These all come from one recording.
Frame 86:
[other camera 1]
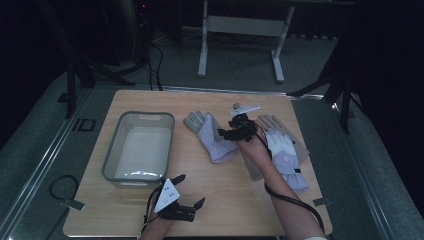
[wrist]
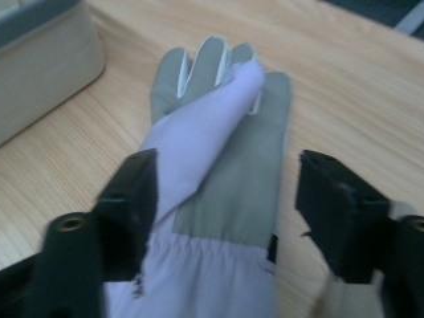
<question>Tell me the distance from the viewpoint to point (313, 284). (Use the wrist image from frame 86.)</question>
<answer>0.175 m</answer>
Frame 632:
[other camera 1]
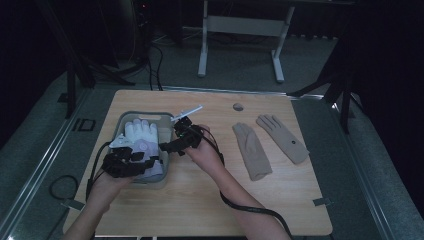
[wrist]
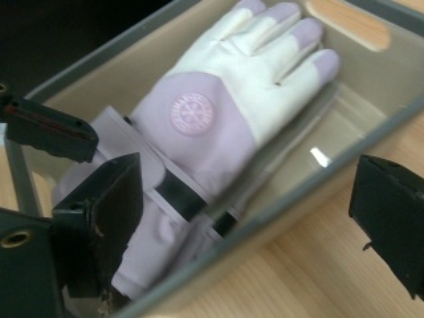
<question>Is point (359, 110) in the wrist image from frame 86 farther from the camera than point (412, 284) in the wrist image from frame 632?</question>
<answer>Yes</answer>
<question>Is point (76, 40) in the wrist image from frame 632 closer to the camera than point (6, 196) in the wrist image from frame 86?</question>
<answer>No</answer>
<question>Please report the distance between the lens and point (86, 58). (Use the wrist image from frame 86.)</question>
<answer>0.237 m</answer>
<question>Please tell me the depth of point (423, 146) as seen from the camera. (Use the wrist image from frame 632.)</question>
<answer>0.218 m</answer>
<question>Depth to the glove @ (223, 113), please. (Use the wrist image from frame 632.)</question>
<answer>0.194 m</answer>
